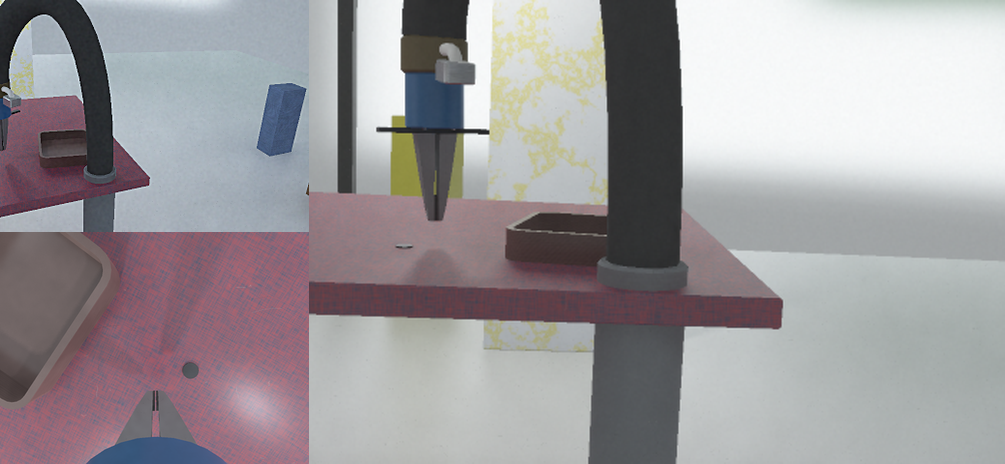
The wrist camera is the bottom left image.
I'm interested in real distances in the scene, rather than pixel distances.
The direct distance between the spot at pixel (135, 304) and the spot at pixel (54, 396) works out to 15.2 centimeters.
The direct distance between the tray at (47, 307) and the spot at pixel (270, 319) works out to 25.5 centimeters.
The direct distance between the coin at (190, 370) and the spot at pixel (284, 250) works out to 16.5 centimeters.
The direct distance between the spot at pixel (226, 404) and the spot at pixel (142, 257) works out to 19.7 centimeters.
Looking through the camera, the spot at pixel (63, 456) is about 20.5 centimeters away.
